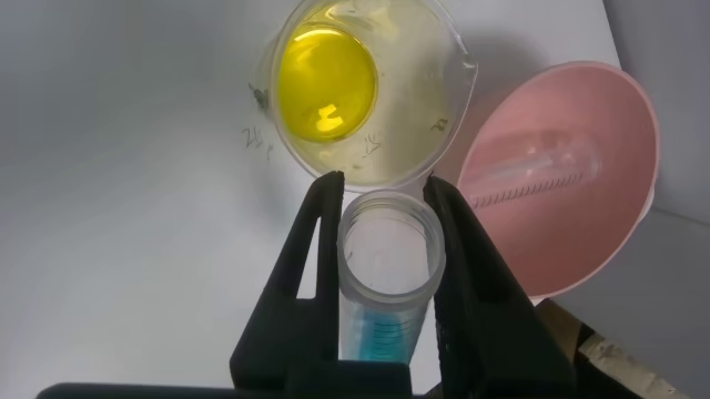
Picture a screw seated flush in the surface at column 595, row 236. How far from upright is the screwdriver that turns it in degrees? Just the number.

65

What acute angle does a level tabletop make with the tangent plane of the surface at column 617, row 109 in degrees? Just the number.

69

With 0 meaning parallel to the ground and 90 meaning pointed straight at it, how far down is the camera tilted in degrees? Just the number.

66

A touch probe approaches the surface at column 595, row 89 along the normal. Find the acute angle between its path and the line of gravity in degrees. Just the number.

67

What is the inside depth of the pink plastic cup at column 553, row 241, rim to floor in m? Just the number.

0.06

